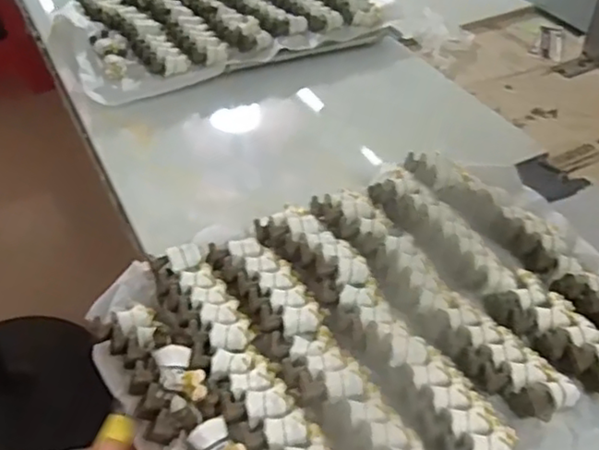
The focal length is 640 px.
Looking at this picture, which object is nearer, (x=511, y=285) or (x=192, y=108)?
(x=511, y=285)

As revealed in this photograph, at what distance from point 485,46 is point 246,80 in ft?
1.053

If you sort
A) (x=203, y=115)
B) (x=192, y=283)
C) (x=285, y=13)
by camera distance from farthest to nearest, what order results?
(x=285, y=13) > (x=203, y=115) > (x=192, y=283)

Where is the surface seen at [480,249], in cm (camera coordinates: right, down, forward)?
(13.4, 1.7, 48.2)

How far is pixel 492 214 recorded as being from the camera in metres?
0.507

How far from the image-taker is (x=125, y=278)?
48.8 cm

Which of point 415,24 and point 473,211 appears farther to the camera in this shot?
point 415,24

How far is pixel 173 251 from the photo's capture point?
474mm

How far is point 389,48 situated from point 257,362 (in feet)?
1.661

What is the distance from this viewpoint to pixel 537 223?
0.505 meters

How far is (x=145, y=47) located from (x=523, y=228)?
0.455 meters

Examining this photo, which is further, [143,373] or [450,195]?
[450,195]

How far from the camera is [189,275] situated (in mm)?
463

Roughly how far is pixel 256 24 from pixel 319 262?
0.395 m

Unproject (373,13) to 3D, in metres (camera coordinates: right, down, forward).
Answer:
(0.092, -0.265, 0.795)

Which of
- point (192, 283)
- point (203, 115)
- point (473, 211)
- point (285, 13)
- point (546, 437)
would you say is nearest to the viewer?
point (546, 437)

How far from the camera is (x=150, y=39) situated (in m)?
0.719

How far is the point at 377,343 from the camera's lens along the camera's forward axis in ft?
1.348

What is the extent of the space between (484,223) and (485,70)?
337 mm

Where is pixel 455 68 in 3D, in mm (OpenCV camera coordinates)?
(188, -189, 771)

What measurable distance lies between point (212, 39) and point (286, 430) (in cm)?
49.3

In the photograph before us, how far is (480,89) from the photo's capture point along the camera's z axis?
2.447ft

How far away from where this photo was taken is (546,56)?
2.652ft
